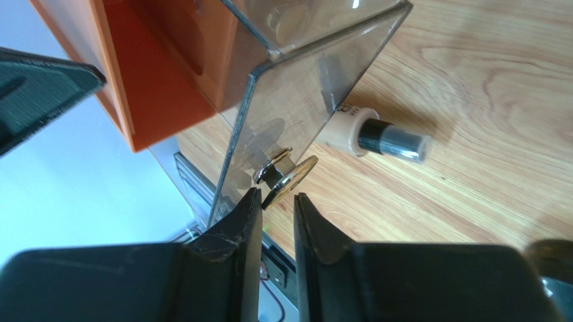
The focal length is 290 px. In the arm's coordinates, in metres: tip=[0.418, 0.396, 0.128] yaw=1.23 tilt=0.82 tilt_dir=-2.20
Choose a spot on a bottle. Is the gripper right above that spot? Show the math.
Bottle: at (355, 133)
Going straight down, the gripper lands at: (373, 129)
Gap right in the picture: about -0.009 m
Gap up in the picture: about -0.004 m
Picture right, in the arm's axes = (cos(yaw), sin(yaw)) = (cos(1.23), sin(1.23)) = (0.334, 0.942)
Picture up, in the arm's axes = (-sin(yaw), cos(yaw)) = (-0.942, 0.334)
Move = gap right * picture right + gap up * picture up = -0.009 * (0.334, 0.942) + (-0.004) * (-0.942, 0.334) = (0.001, -0.010) m
Target = tip + move = (0.418, 0.396) + (0.001, -0.010) = (0.419, 0.386) m
Distance to move = sqrt(0.001^2 + (-0.010)^2) = 0.010 m
Lined up (within 0.02 m)? 0.010 < 0.02, so yes
